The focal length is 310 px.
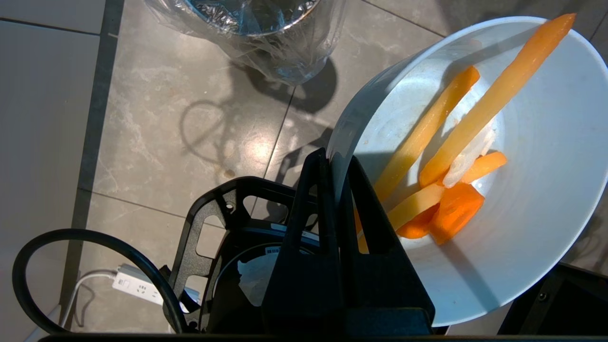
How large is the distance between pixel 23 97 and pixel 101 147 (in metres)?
0.30

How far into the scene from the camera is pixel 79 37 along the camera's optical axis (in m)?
0.46

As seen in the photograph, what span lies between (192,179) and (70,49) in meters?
0.35

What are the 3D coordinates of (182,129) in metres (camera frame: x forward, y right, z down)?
(0.684, -0.264, -0.096)

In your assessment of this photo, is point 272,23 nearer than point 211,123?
Yes

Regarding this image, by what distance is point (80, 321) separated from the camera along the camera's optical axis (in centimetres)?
83.3

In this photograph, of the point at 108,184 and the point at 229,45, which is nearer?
the point at 229,45

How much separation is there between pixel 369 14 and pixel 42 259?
2.604 feet

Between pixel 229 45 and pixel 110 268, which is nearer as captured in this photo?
pixel 229 45

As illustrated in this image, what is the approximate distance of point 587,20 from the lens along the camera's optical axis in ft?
2.24

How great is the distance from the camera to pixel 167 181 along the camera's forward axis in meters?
0.72

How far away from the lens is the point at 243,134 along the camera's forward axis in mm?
700

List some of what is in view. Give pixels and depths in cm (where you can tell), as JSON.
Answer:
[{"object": "scraps", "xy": [456, 156]}, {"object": "trash bin", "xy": [256, 28], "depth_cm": 37.7}, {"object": "dish", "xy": [536, 199]}]

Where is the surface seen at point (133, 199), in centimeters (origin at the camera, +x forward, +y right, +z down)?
(73.1, -39.8, 6.2)

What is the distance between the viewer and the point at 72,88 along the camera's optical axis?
48.9cm

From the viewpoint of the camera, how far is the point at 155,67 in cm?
63.3

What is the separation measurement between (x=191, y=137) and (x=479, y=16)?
68.2 centimetres

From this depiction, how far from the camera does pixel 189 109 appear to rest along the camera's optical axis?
669 mm
